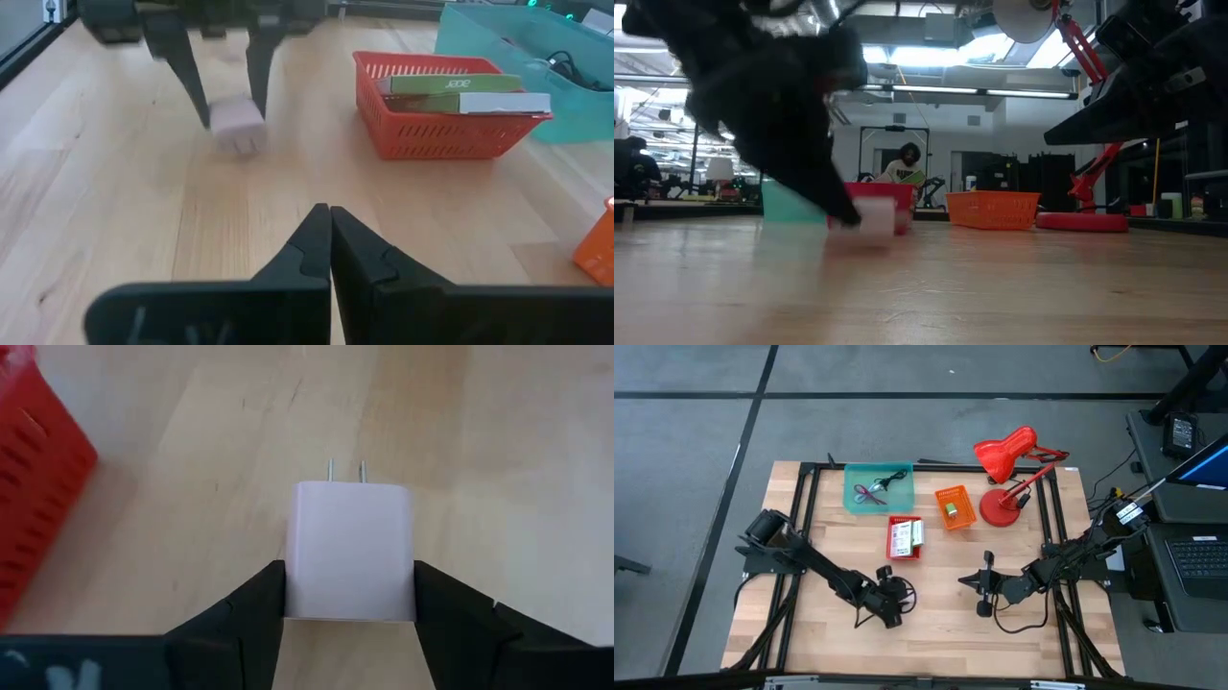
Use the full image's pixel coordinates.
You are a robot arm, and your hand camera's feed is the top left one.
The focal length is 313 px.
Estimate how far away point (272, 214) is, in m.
0.22
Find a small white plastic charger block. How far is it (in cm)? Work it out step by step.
Location: (236, 125)
Edges: (236, 96), (239, 153)
Size in pixels = √((239 − 236)² + (153 − 96)²) = 57 px
Physical size ≈ 4.8 cm
Depth = focal length × physical size / size in pixels = 313 × 4.8 / 57 = 26.4 cm
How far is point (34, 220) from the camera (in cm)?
19.7
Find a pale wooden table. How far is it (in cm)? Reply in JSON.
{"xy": [114, 172], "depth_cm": 23.4}
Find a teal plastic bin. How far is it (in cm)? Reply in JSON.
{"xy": [537, 66], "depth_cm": 32.1}
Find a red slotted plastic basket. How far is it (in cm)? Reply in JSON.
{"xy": [443, 132], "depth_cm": 25.4}
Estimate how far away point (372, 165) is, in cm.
27.4
